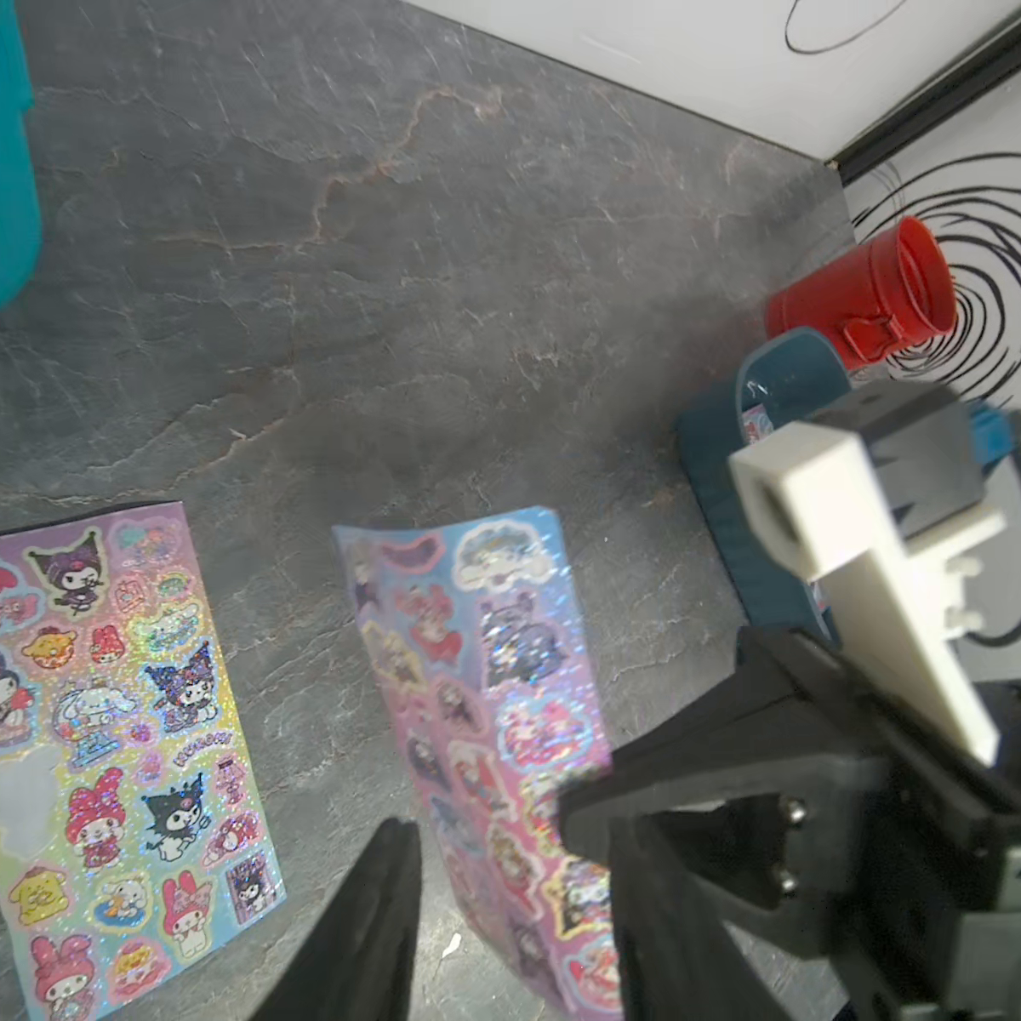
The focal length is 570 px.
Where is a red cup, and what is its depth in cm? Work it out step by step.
Pixel: (878, 299)
Edges: (835, 259), (891, 353)
Size in pixels = sqrt((891 - 835)^2 + (353 - 259)^2) = 109 px
Physical size: about 8.7 cm
Depth = focal length * physical size / size in pixels = 570 * 8.7 / 109 = 45.5 cm
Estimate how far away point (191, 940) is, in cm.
22.7
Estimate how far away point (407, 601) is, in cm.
16.4
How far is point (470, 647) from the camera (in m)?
0.155
